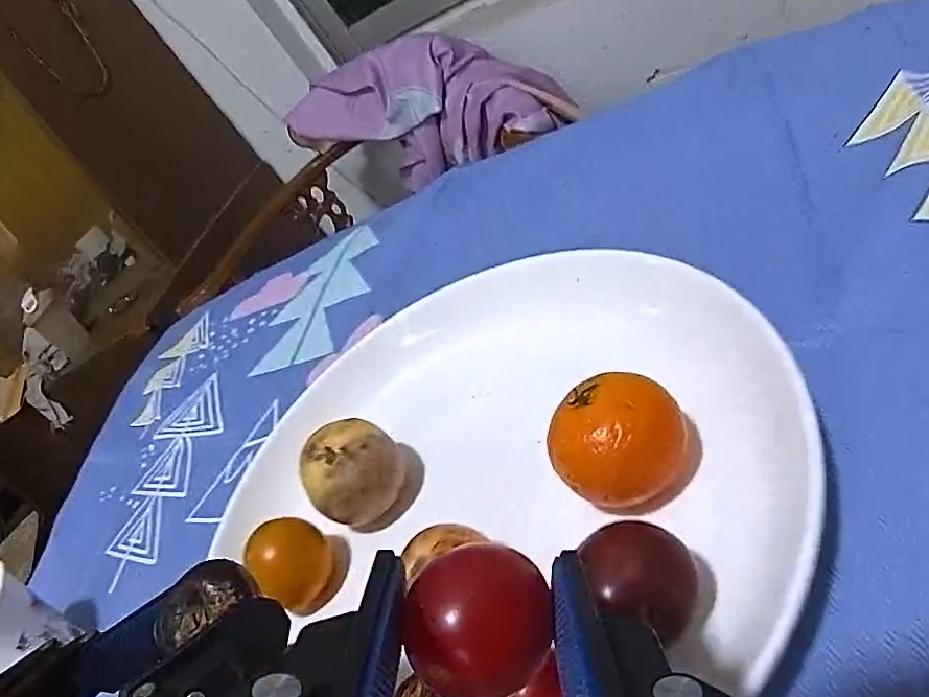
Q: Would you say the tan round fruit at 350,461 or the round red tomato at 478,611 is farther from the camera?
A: tan round fruit
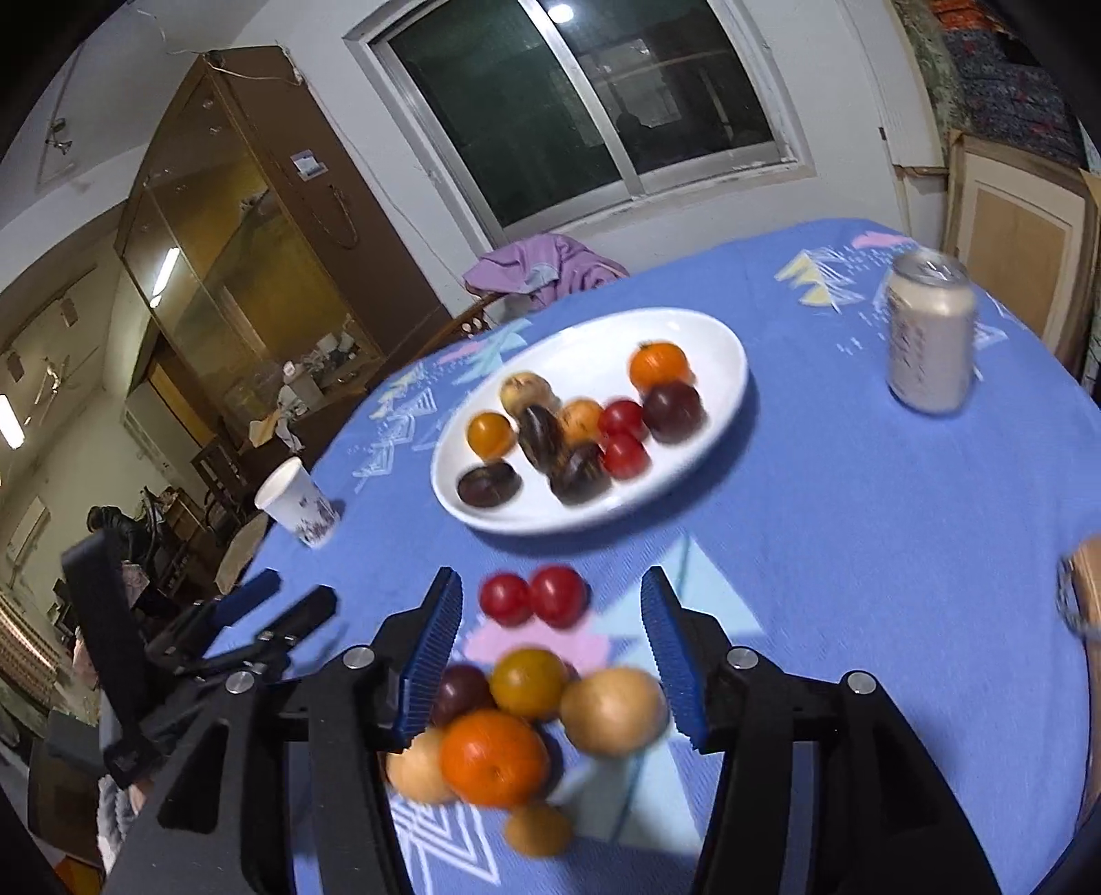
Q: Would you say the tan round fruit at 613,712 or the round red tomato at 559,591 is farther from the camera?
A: round red tomato
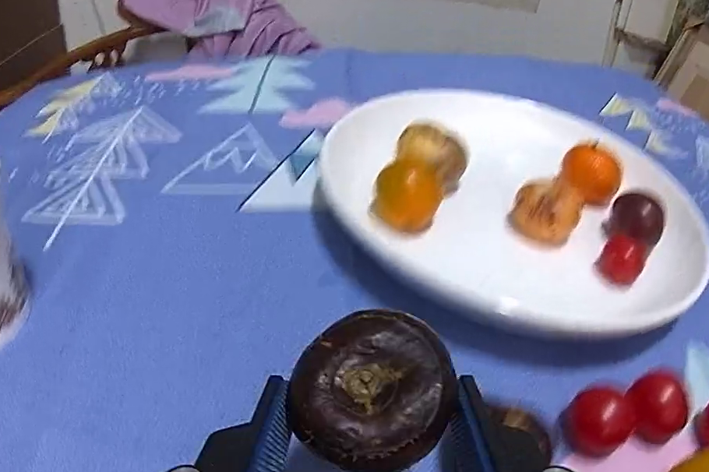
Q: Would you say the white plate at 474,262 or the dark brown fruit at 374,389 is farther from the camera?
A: white plate
